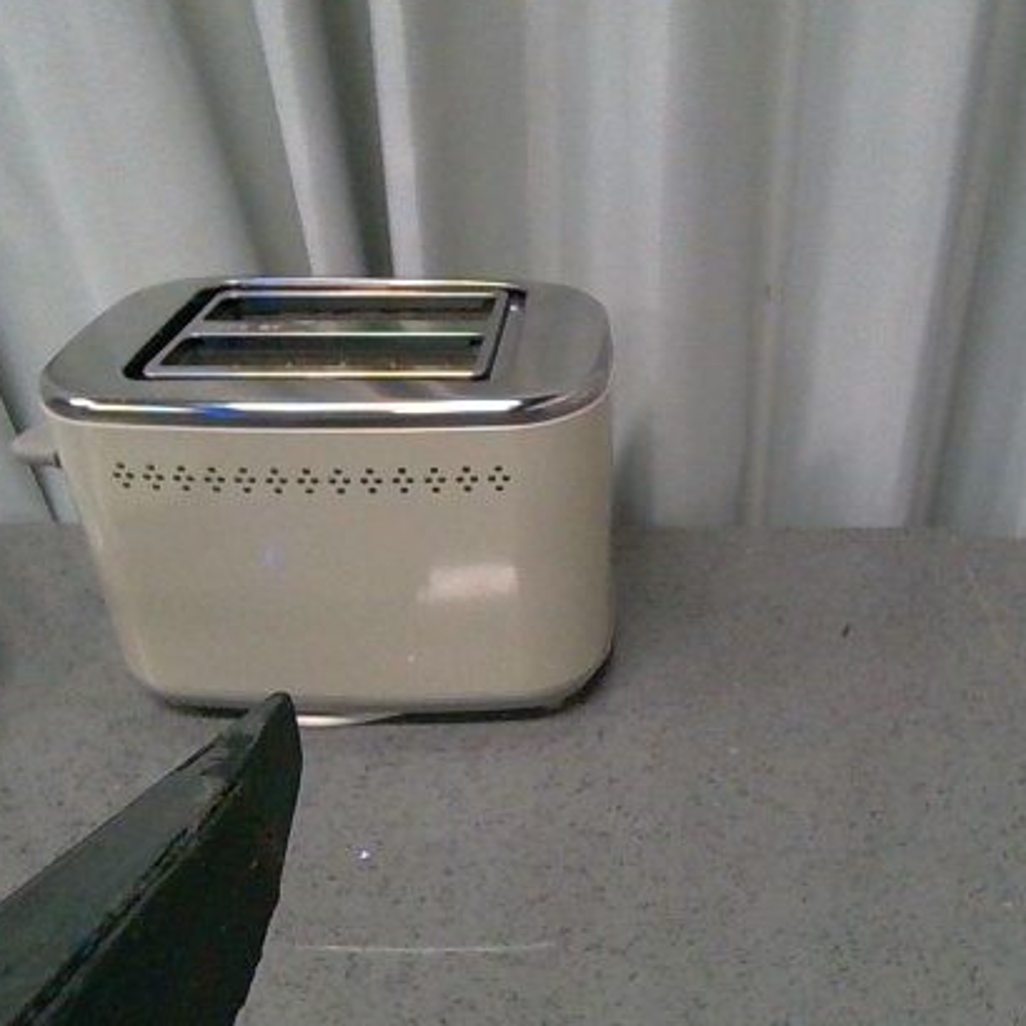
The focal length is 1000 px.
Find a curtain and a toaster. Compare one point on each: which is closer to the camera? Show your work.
Curtain: at (932, 186), depth ≈ 53.7 cm
Toaster: at (344, 514), depth ≈ 42.4 cm
Comparison: 42.4 < 53.7
Closer: toaster
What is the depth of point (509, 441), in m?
0.41
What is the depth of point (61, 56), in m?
0.51
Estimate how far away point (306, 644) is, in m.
0.46
